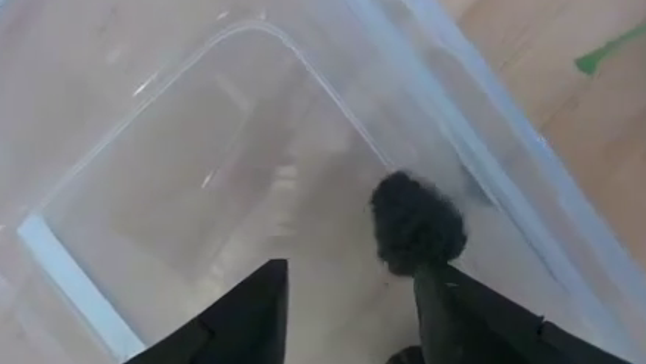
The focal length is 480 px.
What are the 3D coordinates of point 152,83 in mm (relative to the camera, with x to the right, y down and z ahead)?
(-53, -31, 146)

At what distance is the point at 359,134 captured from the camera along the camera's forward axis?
14.0 centimetres

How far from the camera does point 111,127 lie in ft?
0.492

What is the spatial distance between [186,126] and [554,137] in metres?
0.106

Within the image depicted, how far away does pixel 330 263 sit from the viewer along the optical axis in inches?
5.78

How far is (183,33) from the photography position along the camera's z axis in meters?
0.142

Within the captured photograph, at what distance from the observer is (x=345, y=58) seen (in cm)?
13.7

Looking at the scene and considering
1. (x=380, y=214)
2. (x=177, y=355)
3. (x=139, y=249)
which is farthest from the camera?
(x=139, y=249)

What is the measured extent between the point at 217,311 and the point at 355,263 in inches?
2.96

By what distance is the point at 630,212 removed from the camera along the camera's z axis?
133 mm

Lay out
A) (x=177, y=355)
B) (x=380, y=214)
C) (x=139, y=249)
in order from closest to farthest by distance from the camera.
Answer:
(x=177, y=355), (x=380, y=214), (x=139, y=249)

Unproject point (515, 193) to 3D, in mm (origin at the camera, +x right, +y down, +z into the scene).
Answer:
(54, 3, 136)

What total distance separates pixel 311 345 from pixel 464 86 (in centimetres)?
9.1

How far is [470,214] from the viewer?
0.456 ft

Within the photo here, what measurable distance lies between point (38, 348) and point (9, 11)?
117mm

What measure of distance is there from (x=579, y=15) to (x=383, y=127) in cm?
5.7

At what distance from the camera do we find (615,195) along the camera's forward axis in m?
0.133

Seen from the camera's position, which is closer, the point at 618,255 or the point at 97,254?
the point at 618,255

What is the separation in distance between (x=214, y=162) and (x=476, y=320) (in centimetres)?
9.6

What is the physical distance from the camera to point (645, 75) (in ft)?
0.419

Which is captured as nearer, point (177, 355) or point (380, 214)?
point (177, 355)

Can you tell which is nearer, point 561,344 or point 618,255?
point 561,344

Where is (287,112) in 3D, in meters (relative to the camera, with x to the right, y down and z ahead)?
(-0.011, -0.020, 0.142)
